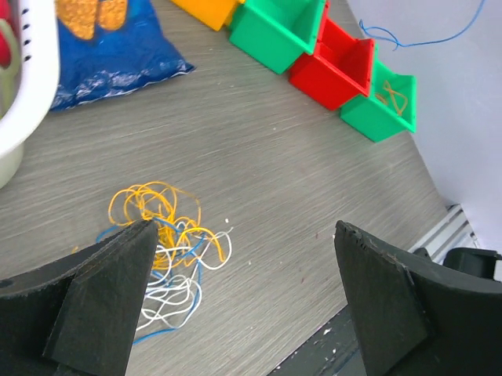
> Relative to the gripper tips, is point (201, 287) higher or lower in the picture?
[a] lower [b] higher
a
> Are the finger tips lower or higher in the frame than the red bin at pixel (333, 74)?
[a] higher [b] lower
b
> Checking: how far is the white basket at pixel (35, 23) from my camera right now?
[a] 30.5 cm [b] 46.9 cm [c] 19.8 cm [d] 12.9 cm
c
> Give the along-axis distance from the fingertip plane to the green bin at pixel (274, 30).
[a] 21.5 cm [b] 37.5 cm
b
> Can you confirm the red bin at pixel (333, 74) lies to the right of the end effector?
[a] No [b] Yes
b
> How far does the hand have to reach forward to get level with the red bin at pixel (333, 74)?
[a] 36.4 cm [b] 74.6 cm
a
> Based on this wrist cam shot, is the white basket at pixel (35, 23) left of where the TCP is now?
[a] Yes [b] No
a
